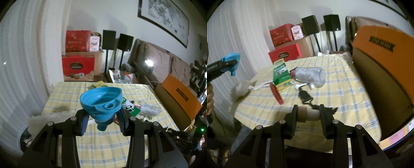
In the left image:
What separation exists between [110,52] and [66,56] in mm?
722

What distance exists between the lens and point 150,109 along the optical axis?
0.937 ft

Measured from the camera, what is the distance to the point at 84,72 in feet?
2.361

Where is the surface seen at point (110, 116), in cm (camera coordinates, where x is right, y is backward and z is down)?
(0.9, -9.3, 4.1)

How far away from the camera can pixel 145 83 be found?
2.336 feet

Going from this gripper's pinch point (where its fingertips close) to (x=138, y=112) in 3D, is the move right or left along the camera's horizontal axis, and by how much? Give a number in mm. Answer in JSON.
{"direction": "right", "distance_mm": 132}

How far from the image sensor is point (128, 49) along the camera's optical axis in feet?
3.135

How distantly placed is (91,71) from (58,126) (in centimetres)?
68.7

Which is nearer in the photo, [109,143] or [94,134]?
[109,143]

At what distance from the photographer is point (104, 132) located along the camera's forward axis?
0.746 ft

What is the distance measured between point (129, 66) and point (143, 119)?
0.918m

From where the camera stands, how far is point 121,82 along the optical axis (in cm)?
76.2

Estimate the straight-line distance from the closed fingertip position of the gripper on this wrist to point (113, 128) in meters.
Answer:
0.169

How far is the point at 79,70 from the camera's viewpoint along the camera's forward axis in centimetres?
69.5

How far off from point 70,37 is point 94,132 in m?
0.714

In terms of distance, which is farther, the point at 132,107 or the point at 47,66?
the point at 47,66

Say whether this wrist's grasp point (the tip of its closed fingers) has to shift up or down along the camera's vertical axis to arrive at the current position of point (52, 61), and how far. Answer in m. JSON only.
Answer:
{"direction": "up", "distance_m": 0.162}

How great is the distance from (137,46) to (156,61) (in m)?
0.359

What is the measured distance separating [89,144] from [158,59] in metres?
1.291

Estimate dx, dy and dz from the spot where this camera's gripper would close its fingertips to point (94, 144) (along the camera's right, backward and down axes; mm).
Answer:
(-26, -57, 149)

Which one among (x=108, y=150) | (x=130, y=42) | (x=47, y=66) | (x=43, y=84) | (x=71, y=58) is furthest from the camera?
(x=130, y=42)

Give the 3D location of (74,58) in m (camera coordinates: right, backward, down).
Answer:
(-0.238, -0.625, -0.208)

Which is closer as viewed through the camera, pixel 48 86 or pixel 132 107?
pixel 132 107

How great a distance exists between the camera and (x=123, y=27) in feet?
3.070

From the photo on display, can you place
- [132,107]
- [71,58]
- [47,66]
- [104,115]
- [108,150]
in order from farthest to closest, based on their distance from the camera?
[71,58]
[47,66]
[132,107]
[108,150]
[104,115]

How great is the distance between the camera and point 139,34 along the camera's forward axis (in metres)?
1.012

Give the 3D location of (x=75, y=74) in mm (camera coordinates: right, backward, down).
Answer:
(-252, -711, -79)
